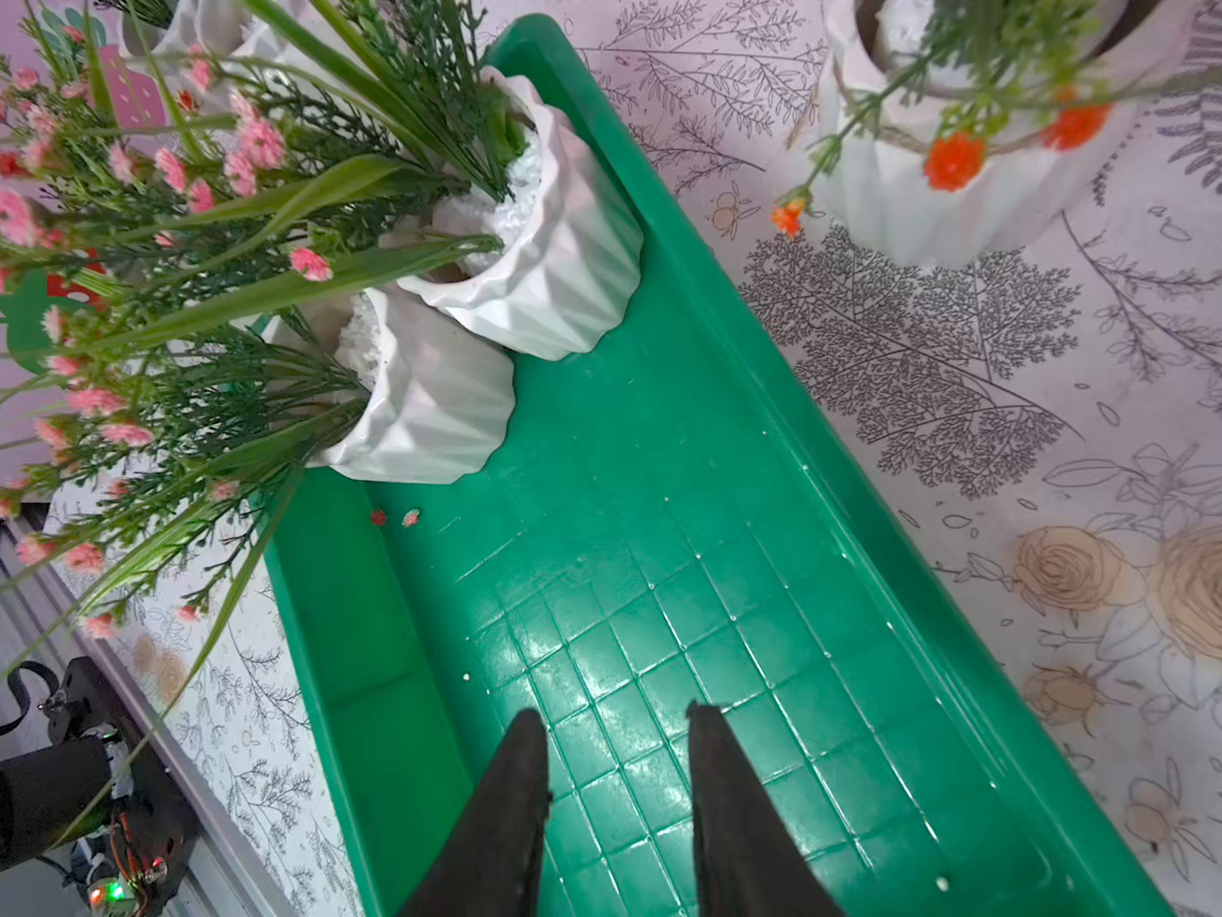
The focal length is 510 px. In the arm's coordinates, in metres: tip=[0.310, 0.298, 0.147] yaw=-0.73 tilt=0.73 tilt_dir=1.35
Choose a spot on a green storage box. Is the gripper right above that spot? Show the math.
Green storage box: at (670, 552)
Going straight down, the gripper lands at: (743, 630)
Error right in the picture: about -0.032 m
Error up in the picture: about 0.029 m
Picture right, in the arm's axes = (cos(yaw), sin(yaw)) = (cos(-0.73), sin(-0.73)) = (0.745, -0.667)
Picture up, in the arm's axes = (-sin(yaw), cos(yaw)) = (0.667, 0.745)
Move = error right * picture right + error up * picture up = -0.032 * (0.745, -0.667) + 0.029 * (0.667, 0.745) = (-0.004, 0.043) m
Goal = tip + move = (0.310, 0.298) + (-0.004, 0.043) = (0.306, 0.341) m
Distance to move = sqrt((-0.004)^2 + 0.043^2) = 0.043 m
Lined up (within 0.02 m)? 0.043 >= 0.02, so no
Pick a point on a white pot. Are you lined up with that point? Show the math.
White pot: at (909, 221)
Going straight down, the gripper lands at: (743, 630)
Error right in the picture: about 0.066 m
Error up in the picture: about 0.133 m
Picture right, in the arm's axes = (cos(yaw), sin(yaw)) = (cos(-0.73), sin(-0.73)) = (0.745, -0.667)
Picture up, in the arm's axes = (-sin(yaw), cos(yaw)) = (0.667, 0.745)
Move = error right * picture right + error up * picture up = 0.066 * (0.745, -0.667) + 0.133 * (0.667, 0.745) = (0.138, 0.055) m
Goal = tip + move = (0.310, 0.298) + (0.138, 0.055) = (0.448, 0.353) m
Distance to move = sqrt(0.138^2 + 0.055^2) = 0.149 m
Lined up (within 0.02 m)? 0.149 >= 0.02, so no
